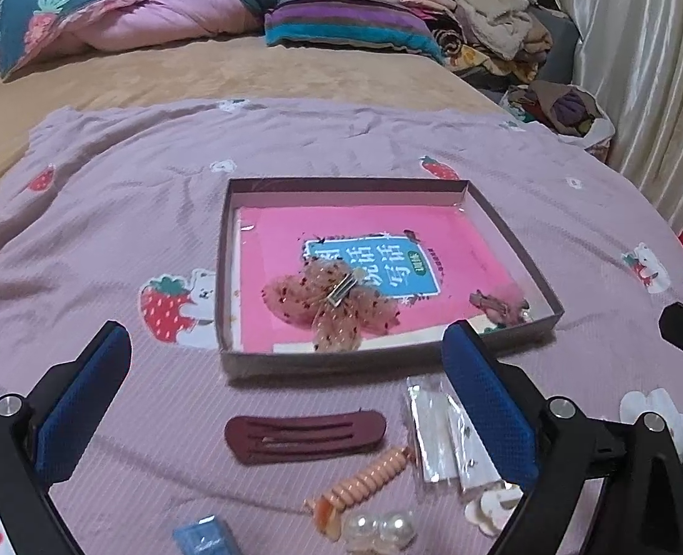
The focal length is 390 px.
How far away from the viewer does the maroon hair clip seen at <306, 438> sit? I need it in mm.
245

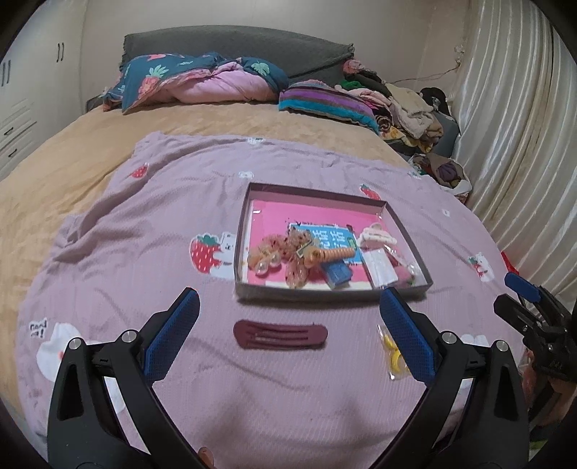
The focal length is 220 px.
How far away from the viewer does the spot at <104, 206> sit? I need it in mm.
291

